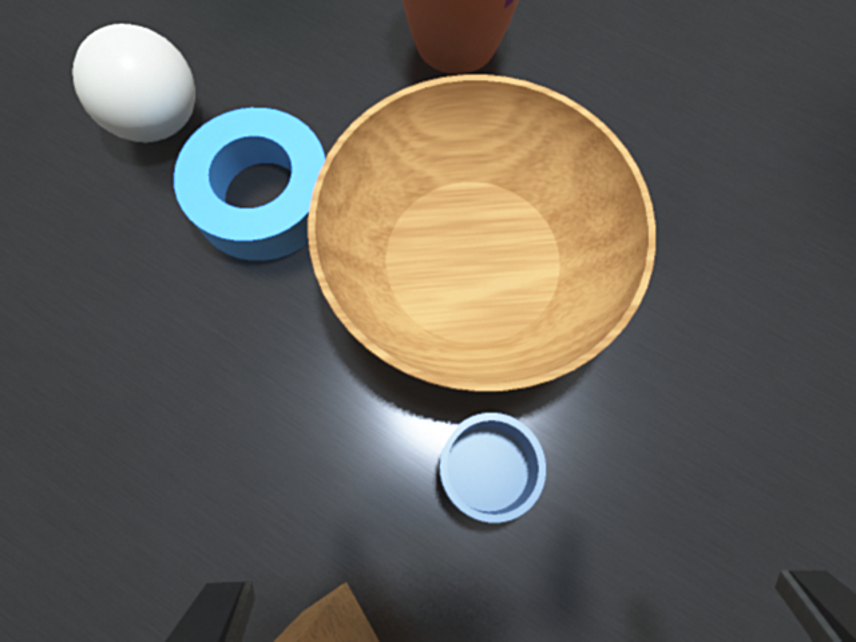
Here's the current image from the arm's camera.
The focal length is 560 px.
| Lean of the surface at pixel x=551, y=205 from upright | 46 deg |
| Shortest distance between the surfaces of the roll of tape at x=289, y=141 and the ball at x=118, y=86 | 1.0 cm |
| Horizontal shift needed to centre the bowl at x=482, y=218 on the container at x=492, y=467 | 7.9 cm |
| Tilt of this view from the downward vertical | 17 deg |
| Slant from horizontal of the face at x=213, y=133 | 0 deg |
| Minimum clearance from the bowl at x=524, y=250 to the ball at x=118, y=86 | 7.2 cm |
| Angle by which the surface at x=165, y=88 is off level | 64 deg |
